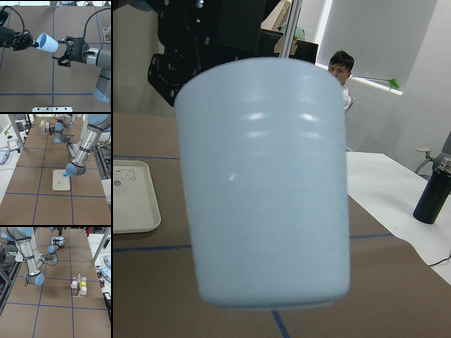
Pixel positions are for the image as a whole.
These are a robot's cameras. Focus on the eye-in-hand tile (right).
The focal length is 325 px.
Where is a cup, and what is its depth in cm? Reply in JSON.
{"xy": [264, 183], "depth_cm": 11.9}
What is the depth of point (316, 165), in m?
0.125
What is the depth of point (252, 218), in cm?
11.8
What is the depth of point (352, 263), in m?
0.672
